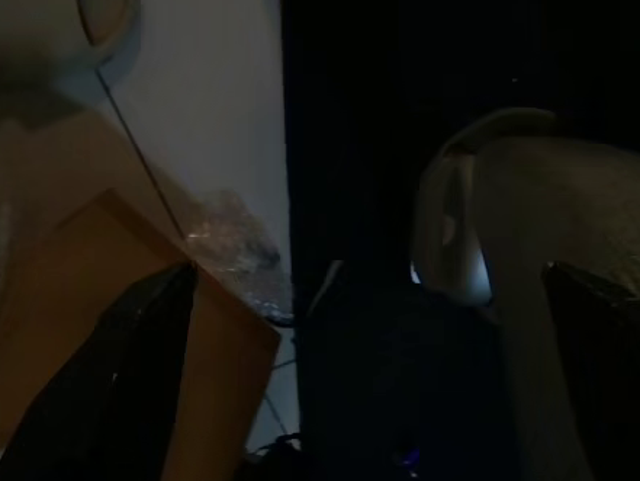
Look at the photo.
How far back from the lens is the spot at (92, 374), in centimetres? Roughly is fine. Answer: 8 centimetres.
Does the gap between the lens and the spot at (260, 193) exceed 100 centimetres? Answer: Nope.
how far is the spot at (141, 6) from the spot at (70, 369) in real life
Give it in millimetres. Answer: 530 millimetres.
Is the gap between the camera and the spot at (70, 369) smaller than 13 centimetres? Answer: Yep.
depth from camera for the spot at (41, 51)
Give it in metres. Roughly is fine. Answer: 0.50 metres.
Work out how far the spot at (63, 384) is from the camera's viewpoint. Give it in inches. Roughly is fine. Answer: 3 inches.
